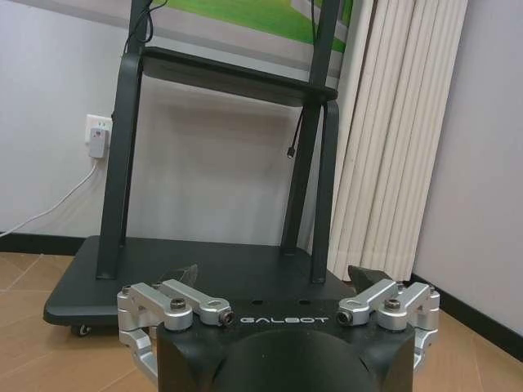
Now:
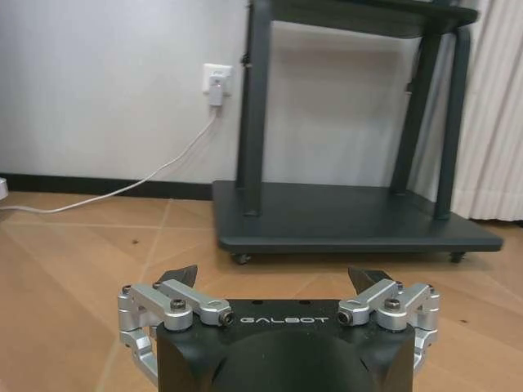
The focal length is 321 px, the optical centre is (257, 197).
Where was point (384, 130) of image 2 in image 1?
[276, 189]
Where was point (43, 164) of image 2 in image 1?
out of view
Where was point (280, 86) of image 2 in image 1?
[169, 141]
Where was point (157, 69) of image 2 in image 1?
[32, 115]
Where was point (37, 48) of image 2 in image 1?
out of view
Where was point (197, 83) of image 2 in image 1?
[78, 134]
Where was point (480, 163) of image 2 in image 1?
[363, 226]
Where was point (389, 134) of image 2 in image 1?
[281, 193]
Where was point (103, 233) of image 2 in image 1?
out of view
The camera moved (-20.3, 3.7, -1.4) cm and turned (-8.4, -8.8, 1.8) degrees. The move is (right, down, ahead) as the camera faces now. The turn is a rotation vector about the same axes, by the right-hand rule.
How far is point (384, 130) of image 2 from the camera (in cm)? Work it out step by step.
In image 1: (276, 189)
Lens distortion: small
Without the rotation = (276, 189) rotated by (8.4, 8.8, -1.8) degrees = (326, 139)
Disparity in x = 326 - 384 = -58 px
Pixels from centre = 326 - 257 = 69 px
Depth = (focal length × move right - pixels from centre × move ahead) / disparity = (321 × (-20.3) - 69 × (-1.4)) / (-58) = (-6516.3 - (-96.6)) / (-58) = -6419.7 / (-58) = 110.7 cm
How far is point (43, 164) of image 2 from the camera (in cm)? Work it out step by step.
In image 1: out of view, so can't triangulate
Estimated depth ≈ 99.6 cm
